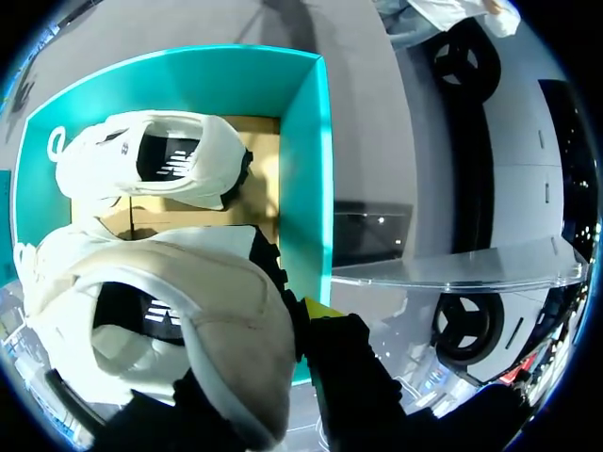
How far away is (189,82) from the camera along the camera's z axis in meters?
0.134

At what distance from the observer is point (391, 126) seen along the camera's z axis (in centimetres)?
31.3

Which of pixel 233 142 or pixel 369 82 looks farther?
pixel 369 82

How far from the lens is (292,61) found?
124 mm

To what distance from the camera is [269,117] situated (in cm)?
24.2

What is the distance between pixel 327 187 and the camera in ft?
0.439

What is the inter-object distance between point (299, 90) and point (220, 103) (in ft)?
0.307

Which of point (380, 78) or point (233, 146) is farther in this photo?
point (380, 78)

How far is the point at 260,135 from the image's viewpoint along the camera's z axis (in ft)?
0.799

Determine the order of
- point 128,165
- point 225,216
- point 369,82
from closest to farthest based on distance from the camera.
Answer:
point 128,165
point 225,216
point 369,82

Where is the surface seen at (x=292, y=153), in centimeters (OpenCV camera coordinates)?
(-0.3, -7.4, 19.6)

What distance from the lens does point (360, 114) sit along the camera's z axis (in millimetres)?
291

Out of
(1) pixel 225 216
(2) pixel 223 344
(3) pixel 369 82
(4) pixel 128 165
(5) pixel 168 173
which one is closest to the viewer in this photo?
(2) pixel 223 344

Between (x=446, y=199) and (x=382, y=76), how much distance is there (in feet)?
1.052

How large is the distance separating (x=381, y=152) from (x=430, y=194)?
16.6 cm

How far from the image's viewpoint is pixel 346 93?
280mm

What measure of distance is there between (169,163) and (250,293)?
0.181 meters

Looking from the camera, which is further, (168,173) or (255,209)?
(255,209)

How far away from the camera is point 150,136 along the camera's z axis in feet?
0.517

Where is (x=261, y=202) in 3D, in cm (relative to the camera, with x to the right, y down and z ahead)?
(-4.4, -3.0, 25.5)

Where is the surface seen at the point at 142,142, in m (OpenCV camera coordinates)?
(-0.132, -0.072, 0.124)

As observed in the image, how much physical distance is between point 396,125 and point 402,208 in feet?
0.537

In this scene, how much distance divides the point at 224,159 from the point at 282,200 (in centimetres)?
11.5
